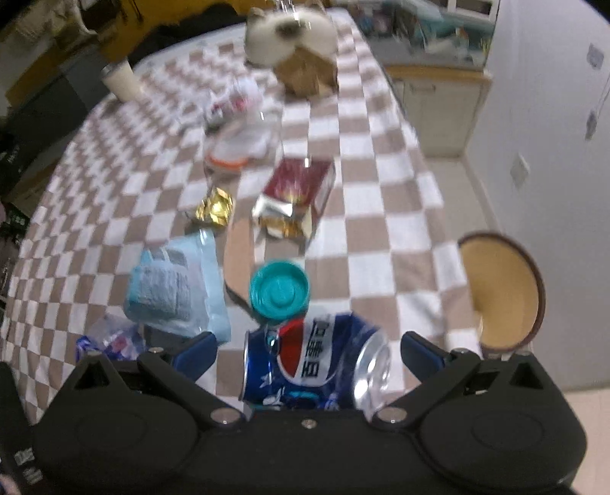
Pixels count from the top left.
- Depth estimate for the spot at column 495, row 65, please.
- ~70.3 cm
- Depth estimate for the spot at column 493, row 145, please.
- ~90.9 cm
- Depth estimate for the spot at column 421, row 50, please.
- ~75.5 cm
- Depth estimate for the spot at column 375, row 147, please.
- ~30.6 cm
- Depth estimate for the spot at column 101, row 193, please.
- ~35.6 cm
